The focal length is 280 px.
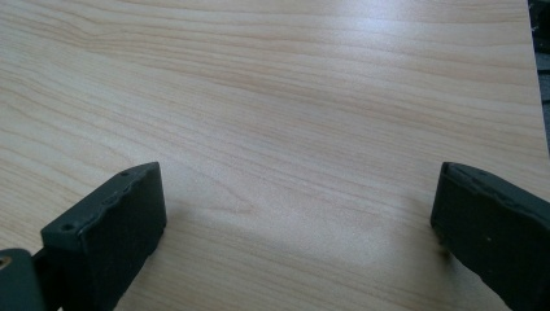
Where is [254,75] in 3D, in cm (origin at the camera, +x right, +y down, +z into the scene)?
(-0.9, -3.6, 12.8)

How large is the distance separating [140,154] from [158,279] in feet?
0.156

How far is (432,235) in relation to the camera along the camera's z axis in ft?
0.315

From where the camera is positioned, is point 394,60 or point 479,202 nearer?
point 479,202

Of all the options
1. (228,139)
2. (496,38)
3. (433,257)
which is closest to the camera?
(433,257)

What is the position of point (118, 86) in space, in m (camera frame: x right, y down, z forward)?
(-0.070, -0.031, 0.126)

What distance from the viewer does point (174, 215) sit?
0.100 meters

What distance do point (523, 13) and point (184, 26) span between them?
6.86 inches

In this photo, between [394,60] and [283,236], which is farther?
[394,60]

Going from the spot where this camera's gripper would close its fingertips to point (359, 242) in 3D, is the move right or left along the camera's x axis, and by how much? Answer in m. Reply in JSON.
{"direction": "right", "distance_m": 0.020}

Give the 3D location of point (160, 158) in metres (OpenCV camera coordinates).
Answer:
(-0.045, 0.001, 0.110)

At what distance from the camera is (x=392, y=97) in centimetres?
12.2

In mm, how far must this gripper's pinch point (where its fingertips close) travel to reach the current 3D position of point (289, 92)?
36

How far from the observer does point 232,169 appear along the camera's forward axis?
108mm

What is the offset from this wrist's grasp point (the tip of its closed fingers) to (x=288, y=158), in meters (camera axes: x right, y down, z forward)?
(-0.003, -0.005, -0.003)

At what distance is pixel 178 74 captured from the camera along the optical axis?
12.9 cm

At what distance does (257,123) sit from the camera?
11.7 cm

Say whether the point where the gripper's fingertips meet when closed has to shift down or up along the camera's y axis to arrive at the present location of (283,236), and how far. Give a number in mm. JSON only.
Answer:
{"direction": "down", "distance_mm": 21}

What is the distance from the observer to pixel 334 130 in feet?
0.377

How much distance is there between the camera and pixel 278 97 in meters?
0.122

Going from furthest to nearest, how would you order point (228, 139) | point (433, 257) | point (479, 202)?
1. point (228, 139)
2. point (433, 257)
3. point (479, 202)

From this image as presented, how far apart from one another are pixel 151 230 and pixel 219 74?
77mm

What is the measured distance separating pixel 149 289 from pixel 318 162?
7.2 cm

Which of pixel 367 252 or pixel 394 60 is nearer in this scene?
pixel 367 252

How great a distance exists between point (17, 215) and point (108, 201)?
0.067m

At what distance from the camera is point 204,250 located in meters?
0.094
